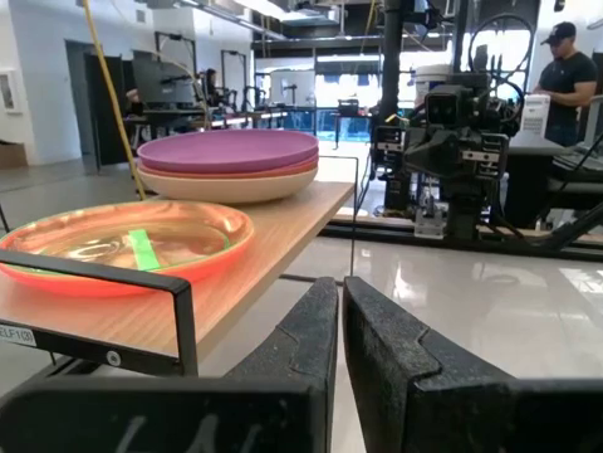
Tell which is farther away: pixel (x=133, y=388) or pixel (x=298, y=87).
pixel (x=298, y=87)

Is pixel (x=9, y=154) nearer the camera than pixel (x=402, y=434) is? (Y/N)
N

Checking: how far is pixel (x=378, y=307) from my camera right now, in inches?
3.3 in

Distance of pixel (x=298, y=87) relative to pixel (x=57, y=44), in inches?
123.3 in

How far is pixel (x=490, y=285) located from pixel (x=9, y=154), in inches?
237.5 in

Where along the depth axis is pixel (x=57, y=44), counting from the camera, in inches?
200.3 in

